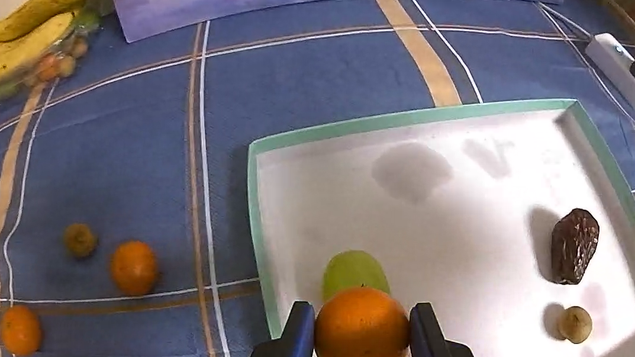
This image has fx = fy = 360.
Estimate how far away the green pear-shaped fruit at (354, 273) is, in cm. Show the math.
Actual span ~ 3.4 cm
Opposite edges: (323, 277), (382, 271)
Span in the image = sqrt((382 - 323)**2 + (277 - 271)**2) = 59 px
Depth = focal length * actual span / span in the image = 360 * 3.4 / 59 = 20.7 cm
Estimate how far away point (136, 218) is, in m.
0.24
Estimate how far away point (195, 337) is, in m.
0.21
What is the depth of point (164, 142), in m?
0.27
